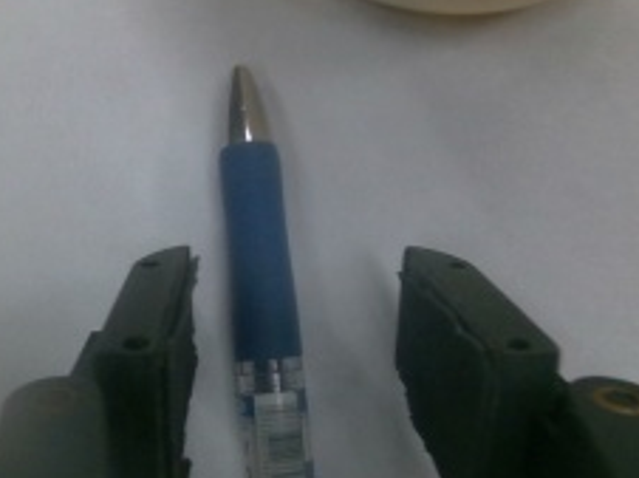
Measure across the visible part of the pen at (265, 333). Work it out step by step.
Actual span: about 1.1 cm
Endpoints: (233, 336), (298, 330)
Span in the image = sqrt((298 - 233)^2 + (336 - 330)^2) = 65 px
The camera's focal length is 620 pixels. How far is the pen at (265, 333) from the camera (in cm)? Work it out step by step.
Depth = focal length * actual span / span in the image = 620 * 1.1 / 65 = 10.5 cm
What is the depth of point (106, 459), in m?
0.058
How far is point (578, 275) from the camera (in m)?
0.117
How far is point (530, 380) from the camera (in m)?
0.068
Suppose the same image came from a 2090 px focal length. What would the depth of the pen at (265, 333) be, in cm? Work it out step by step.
Depth = focal length * actual span / span in the image = 2090 * 1.1 / 65 = 35.4 cm
